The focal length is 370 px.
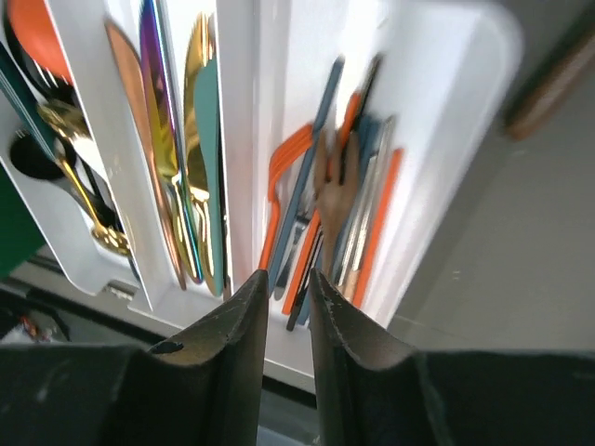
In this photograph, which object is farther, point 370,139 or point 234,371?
point 370,139

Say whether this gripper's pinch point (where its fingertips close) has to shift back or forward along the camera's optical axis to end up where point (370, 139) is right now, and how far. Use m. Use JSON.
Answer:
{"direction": "forward", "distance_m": 0.027}

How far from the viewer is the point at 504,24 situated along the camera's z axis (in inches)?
5.30

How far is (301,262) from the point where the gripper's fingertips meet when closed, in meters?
0.099

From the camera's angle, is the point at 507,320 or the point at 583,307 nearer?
the point at 583,307

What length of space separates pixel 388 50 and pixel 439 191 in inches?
2.65

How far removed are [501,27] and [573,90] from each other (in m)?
0.039

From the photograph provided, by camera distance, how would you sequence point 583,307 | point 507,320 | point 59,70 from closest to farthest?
point 59,70 < point 583,307 < point 507,320

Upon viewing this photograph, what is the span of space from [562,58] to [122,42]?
7.77 inches

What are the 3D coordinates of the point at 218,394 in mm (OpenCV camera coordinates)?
(-13, 27, 59)

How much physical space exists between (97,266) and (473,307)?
0.316m

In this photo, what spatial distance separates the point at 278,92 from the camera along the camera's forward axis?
0.178m

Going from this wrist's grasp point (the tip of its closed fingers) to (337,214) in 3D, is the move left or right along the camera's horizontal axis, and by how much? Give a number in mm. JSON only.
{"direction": "right", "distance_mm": 26}

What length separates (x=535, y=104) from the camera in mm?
145

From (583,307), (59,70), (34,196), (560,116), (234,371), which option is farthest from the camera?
(34,196)

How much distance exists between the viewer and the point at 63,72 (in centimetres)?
18.6

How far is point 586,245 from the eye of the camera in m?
0.182

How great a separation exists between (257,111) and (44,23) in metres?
0.110

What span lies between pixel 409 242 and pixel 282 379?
0.266 meters

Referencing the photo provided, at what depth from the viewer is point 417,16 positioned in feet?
0.457

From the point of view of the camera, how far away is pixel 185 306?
0.318m

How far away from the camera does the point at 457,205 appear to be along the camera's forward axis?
190mm

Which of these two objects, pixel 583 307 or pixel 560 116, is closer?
pixel 560 116

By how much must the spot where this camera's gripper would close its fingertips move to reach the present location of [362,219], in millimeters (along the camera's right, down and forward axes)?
(41, -24, 60)

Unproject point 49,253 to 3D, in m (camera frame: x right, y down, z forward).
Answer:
(-0.261, 0.029, 0.379)

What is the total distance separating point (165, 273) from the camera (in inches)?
12.29

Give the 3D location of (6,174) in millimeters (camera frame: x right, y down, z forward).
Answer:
(-232, -41, 286)
